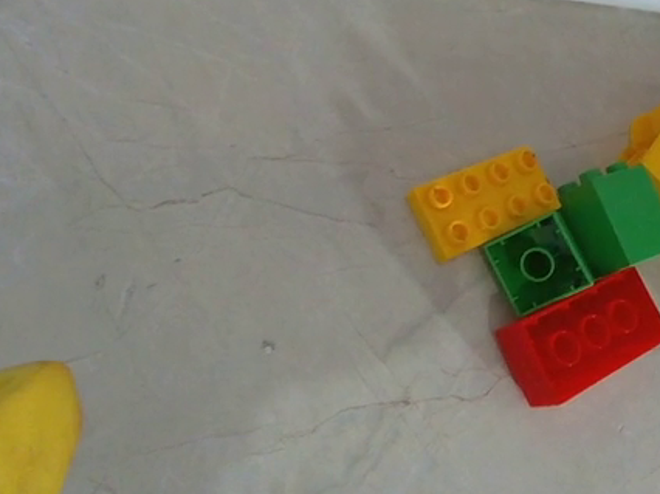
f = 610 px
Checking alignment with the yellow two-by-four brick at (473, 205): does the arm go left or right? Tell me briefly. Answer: Going by the photo, right.
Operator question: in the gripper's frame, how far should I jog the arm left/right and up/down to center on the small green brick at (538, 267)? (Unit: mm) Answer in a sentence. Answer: Move the gripper 64 millimetres right and 71 millimetres down.
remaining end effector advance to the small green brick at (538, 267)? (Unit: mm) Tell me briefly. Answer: 132 millimetres forward.
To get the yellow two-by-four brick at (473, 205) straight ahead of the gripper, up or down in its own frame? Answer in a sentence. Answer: Move down.
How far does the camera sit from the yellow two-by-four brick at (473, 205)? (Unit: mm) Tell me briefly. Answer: Maybe 250 millimetres.
